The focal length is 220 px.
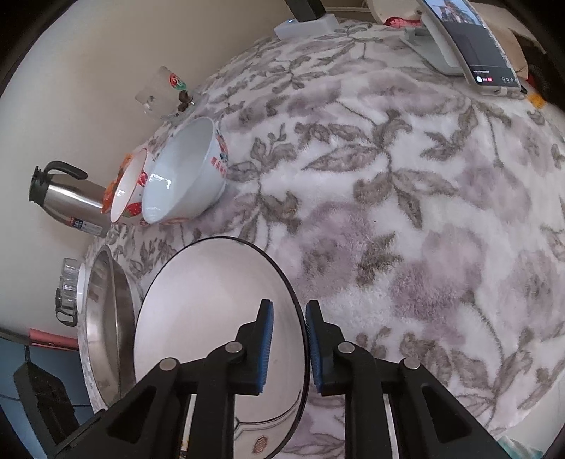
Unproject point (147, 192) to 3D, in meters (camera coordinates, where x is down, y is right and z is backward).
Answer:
(-0.062, -0.153, -0.198)

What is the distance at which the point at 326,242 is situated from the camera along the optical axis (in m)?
0.142

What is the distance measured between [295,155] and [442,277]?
144mm

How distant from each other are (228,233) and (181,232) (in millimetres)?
76

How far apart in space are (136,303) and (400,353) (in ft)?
0.880

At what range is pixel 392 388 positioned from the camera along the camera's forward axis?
2.42 inches

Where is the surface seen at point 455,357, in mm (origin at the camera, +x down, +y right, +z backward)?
(63, 98, -85)

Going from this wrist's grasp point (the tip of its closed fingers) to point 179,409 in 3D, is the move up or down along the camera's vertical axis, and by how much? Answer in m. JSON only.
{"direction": "down", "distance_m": 0.019}

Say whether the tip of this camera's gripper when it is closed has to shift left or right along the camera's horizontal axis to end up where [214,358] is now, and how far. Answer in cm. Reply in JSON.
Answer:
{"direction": "left", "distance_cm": 2.8}

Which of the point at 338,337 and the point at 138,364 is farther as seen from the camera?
the point at 138,364

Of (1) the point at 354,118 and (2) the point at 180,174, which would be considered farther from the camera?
(2) the point at 180,174

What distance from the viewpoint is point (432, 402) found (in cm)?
4.6

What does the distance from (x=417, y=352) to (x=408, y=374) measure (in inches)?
2.08

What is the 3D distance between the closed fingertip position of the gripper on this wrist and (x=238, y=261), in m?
0.050

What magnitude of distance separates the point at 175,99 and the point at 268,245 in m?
0.352

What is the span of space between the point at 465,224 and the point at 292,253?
0.393ft

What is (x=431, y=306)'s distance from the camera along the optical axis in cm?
10.1

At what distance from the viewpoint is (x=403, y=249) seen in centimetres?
11.7

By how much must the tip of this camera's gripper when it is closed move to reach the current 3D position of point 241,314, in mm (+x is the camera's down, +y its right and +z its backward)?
(12, -34, -23)

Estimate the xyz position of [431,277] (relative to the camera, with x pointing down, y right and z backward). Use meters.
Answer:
(0.017, 0.084, -0.105)

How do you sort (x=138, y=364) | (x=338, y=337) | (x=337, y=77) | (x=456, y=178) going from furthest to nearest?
(x=337, y=77) > (x=138, y=364) > (x=456, y=178) > (x=338, y=337)

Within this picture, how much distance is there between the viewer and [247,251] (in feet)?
0.477

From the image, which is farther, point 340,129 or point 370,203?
point 340,129

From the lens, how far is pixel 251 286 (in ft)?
0.487

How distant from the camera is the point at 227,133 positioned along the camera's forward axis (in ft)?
0.761

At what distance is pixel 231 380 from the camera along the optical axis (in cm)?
6.3

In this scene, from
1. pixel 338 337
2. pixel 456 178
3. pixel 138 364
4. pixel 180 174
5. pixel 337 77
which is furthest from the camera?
pixel 180 174
